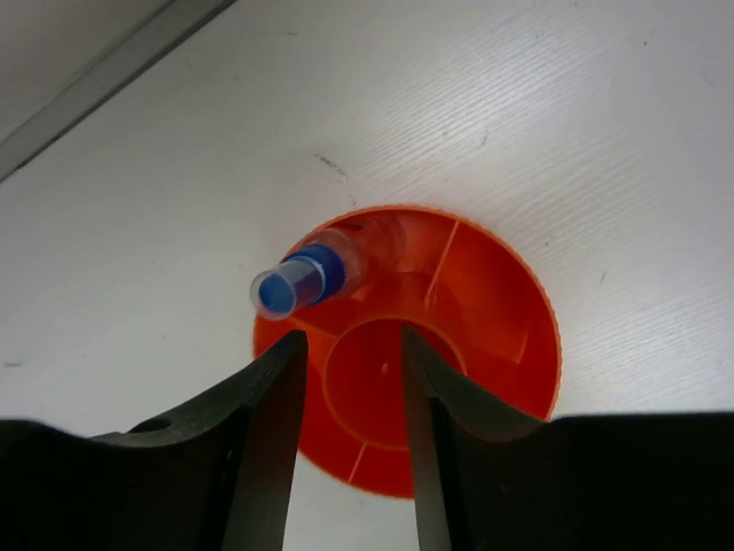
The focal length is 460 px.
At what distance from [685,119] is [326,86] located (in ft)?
0.71

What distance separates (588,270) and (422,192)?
0.382ft

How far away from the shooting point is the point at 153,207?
324 millimetres

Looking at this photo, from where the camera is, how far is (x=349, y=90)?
11.30 inches

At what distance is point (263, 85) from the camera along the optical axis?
295 mm

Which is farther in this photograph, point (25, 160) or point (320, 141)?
point (25, 160)

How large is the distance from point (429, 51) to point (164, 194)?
0.20 m

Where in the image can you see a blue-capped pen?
(301, 278)

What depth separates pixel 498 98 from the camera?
274 mm

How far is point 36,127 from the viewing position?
326mm

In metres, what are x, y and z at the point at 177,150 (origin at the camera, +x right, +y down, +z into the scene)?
(-0.133, -0.089, 0.313)

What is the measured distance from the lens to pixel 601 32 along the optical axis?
259 millimetres

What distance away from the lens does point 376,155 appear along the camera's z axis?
292 mm

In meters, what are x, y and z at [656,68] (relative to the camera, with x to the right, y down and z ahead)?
(0.165, -0.121, 0.258)

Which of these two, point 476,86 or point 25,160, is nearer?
point 476,86

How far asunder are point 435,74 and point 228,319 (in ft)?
0.72

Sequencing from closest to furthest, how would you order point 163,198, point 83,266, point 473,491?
point 473,491, point 163,198, point 83,266

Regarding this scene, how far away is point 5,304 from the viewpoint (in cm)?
36.2
